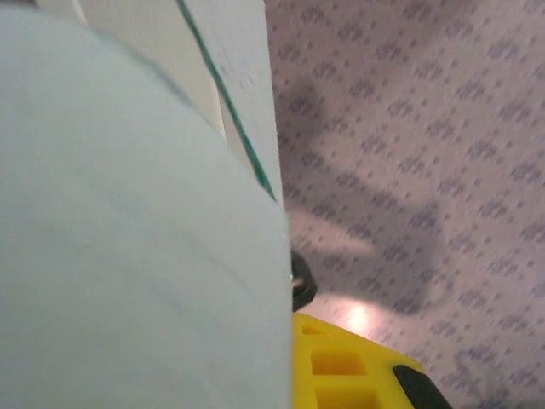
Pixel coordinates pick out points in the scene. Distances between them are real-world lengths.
the spot at (467,187) / the spot at (531,112) distance = 15 cm
farther from viewpoint the spot at (318,371) vs the spot at (531,112) = the spot at (531,112)
viewer distance to the spot at (508,81) = 56 cm
direct distance the spot at (473,73)–the spot at (508,81) = 6 cm
distance from camera to the spot at (452,141) = 60 cm
distance from camera to the spot at (467,187) = 59 cm
